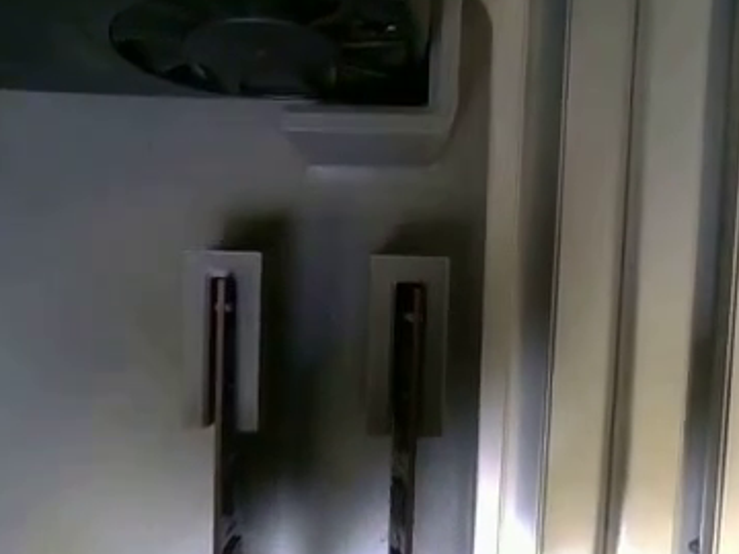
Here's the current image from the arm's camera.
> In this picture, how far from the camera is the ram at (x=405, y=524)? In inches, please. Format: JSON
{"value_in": 6.4}
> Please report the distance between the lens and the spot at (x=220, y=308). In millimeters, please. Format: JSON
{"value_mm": 156}
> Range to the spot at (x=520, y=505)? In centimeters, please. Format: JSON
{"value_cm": 18.1}
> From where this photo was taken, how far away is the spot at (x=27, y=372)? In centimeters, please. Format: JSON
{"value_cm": 17.9}
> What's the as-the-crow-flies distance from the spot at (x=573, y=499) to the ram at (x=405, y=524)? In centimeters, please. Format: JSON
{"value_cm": 4.3}
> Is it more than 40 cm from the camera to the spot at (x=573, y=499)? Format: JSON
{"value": false}
